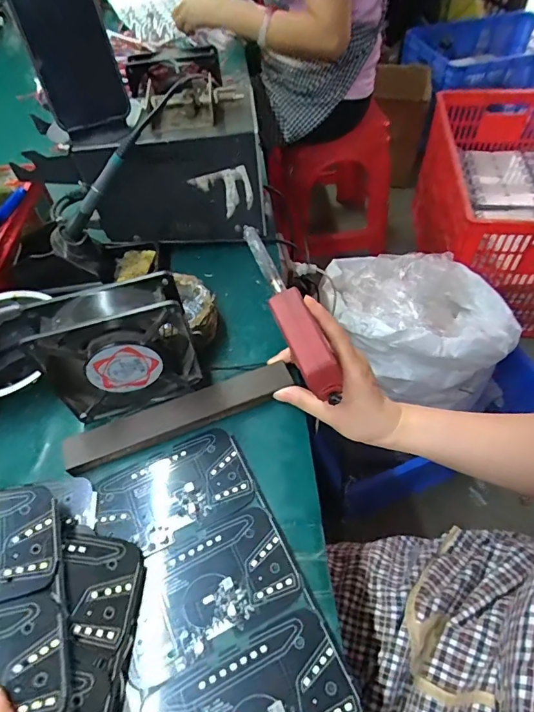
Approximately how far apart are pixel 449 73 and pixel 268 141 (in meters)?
1.122

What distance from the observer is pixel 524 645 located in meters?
0.244

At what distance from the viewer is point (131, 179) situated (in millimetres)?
470

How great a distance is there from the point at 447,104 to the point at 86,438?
167.6cm

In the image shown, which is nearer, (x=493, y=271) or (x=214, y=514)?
(x=214, y=514)

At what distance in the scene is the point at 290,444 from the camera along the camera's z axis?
0.396m

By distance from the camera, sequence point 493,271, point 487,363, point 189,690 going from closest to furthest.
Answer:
point 189,690 < point 487,363 < point 493,271

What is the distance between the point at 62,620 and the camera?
0.301 m

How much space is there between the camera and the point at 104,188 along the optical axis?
1.432 ft

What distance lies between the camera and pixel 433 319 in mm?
847

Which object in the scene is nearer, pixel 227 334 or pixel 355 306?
pixel 227 334

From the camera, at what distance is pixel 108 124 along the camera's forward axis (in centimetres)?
45.0

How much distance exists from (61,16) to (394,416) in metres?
0.469

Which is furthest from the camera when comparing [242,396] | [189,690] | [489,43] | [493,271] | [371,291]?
[489,43]

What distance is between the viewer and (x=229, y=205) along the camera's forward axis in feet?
1.653

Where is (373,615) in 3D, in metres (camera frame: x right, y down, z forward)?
(0.095, 0.232, 0.400)

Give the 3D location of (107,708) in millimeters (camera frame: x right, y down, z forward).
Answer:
(-101, 222, 283)

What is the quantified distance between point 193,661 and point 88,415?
8.59 inches

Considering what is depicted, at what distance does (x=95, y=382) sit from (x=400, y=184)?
5.935ft

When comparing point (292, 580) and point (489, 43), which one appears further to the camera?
point (489, 43)

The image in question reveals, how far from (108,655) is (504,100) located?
191.1 centimetres

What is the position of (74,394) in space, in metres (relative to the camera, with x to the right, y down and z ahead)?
(-0.170, 0.034, 0.396)

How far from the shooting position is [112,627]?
0.307m
